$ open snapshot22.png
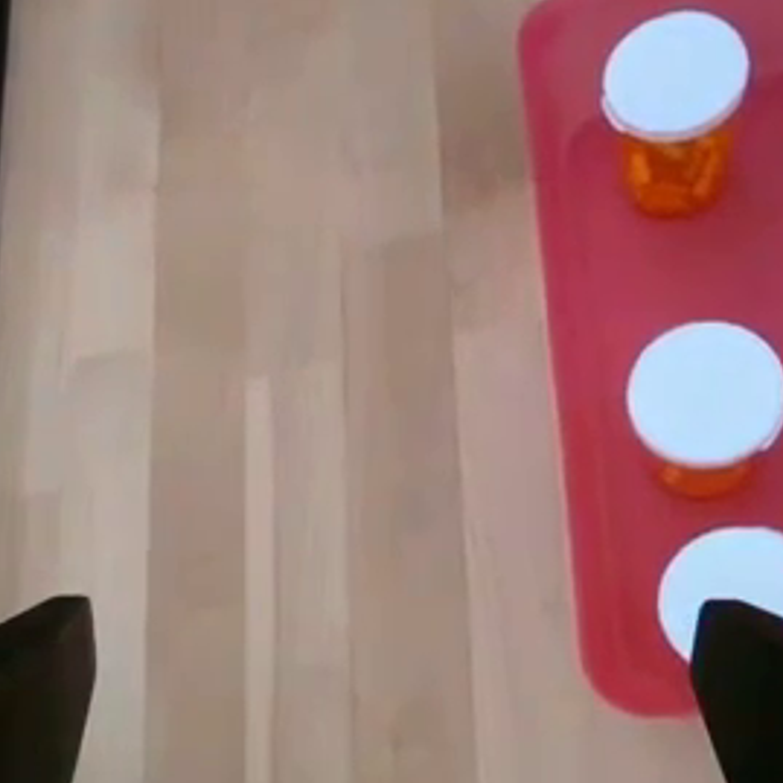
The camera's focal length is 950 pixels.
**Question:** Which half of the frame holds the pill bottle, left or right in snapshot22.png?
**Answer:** right

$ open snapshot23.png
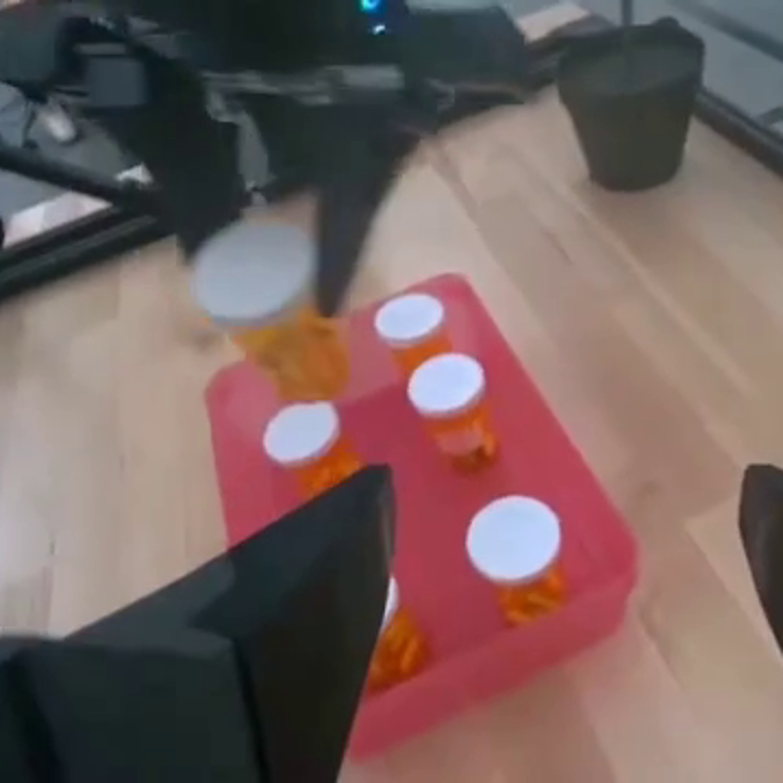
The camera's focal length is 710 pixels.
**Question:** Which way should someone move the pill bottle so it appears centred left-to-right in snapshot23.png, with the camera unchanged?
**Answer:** right

